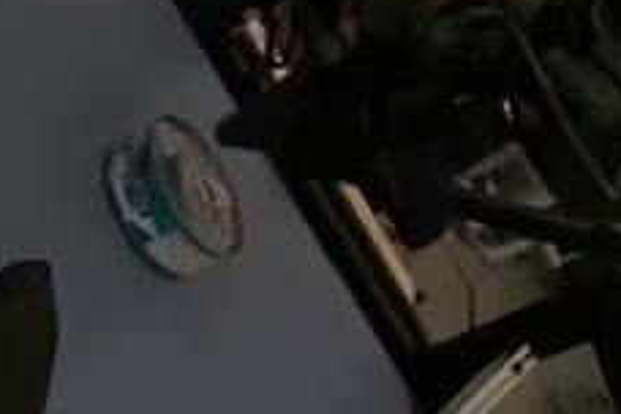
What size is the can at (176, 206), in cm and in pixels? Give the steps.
Actual span: about 8.0 cm
Edges: (142, 137), (208, 269)
Apparent span = sqrt((208 - 142)^2 + (269 - 137)^2) = 148 px
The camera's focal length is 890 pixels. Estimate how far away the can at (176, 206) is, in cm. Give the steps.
Distance = focal length * actual span / apparent span = 890 * 8.0 / 148 = 48.1 cm
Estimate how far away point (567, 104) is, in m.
0.44
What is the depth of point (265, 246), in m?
0.63
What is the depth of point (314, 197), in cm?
73.3
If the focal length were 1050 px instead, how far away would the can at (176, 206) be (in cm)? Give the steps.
Distance = focal length * actual span / apparent span = 1050 * 8.0 / 148 = 56.8 cm
